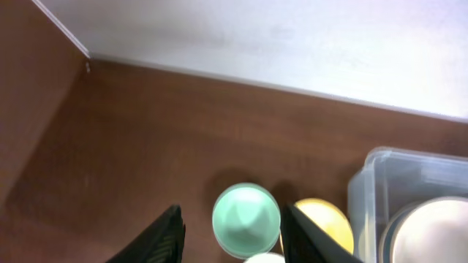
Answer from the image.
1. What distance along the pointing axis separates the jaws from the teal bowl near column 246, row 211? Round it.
~0.28 m
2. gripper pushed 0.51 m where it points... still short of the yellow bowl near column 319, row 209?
nope
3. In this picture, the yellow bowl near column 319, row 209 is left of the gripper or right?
right
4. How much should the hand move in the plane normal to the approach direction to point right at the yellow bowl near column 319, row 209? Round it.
right 0.15 m; down 0.24 m
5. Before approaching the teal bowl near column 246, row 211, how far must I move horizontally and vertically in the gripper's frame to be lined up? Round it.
right 0.02 m; down 0.28 m
